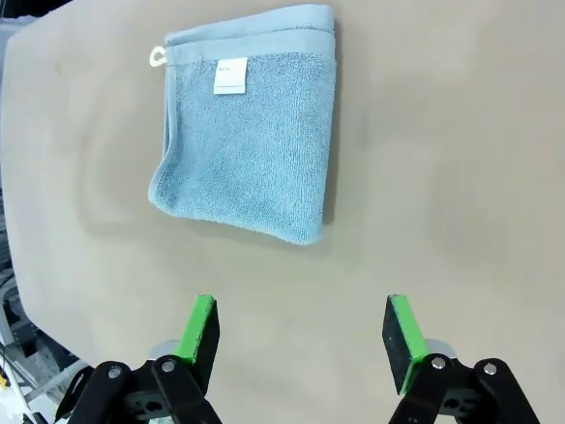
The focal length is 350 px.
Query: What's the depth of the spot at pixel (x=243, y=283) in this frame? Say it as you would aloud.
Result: Thirteen inches.
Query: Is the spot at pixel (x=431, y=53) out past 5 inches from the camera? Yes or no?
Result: Yes.
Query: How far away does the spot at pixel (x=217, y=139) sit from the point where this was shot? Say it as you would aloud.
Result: Twelve inches.
